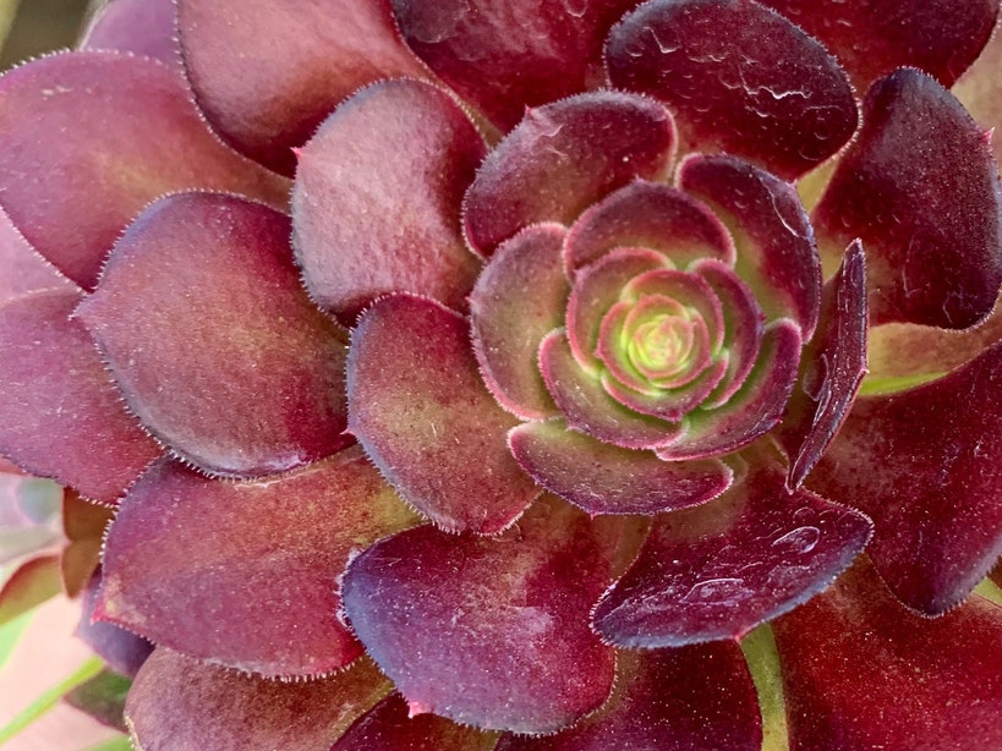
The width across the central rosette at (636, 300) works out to 0.04 m.
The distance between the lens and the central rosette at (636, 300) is 0.26 m.
